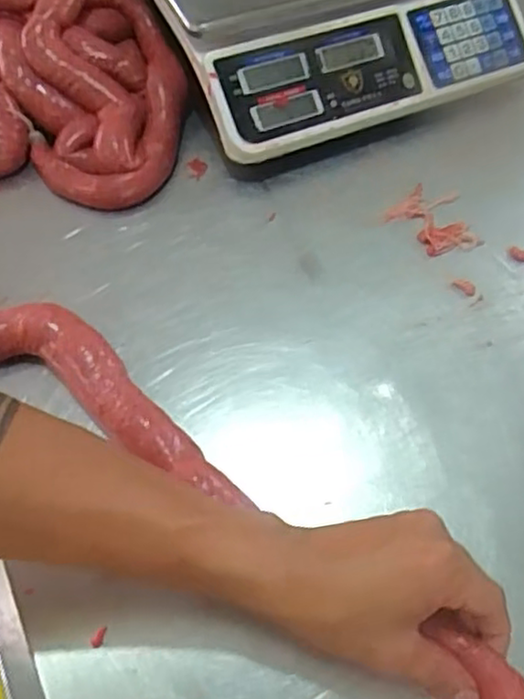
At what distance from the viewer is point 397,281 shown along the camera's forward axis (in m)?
0.54

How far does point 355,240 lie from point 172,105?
0.21 m

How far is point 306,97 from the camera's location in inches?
22.34

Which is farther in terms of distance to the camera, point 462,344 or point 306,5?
point 306,5

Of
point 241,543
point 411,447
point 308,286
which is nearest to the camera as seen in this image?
point 241,543

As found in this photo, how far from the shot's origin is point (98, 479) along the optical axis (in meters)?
0.36

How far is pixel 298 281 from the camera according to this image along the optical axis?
543 mm

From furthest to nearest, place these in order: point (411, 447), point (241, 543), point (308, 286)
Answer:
point (308, 286), point (411, 447), point (241, 543)

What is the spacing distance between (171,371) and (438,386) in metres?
0.20

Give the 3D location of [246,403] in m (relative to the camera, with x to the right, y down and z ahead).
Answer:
(-0.009, 0.037, 0.494)

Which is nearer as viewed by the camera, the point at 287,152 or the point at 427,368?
the point at 427,368

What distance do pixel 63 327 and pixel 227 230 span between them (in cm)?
15.8

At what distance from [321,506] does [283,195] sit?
0.896ft

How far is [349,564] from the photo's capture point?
13.99 inches

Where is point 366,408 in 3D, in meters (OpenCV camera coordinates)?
(0.079, 0.041, 0.488)

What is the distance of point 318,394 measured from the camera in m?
0.49

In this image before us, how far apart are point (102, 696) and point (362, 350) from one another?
0.27 m

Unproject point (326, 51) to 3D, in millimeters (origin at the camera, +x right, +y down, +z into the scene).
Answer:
(57, -265, 557)

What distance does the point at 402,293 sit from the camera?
1.741 feet

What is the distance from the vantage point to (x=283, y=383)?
50.0 centimetres

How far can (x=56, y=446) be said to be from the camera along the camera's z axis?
13.88 inches

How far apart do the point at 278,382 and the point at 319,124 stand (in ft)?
0.78
